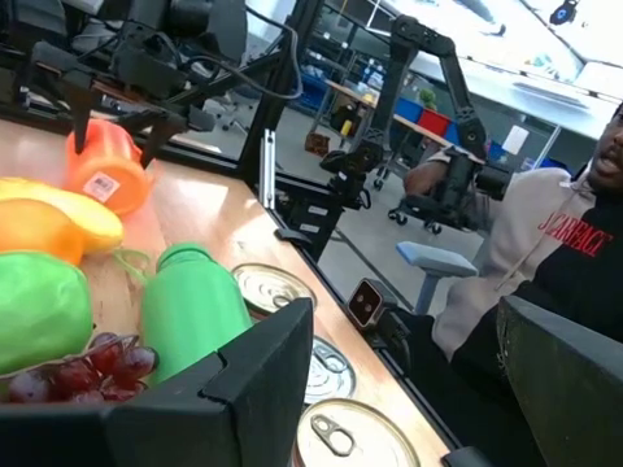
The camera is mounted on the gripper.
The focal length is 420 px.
### Would moving the bottle at (x=195, y=311) rightward in the camera view bring it horizontally closer to the yellow fruit at (x=94, y=218)?
no

### In the camera image, which way does the gripper travel when it goes straight from the yellow fruit at (x=94, y=218) over to the bottle at (x=195, y=311): left or right?
right

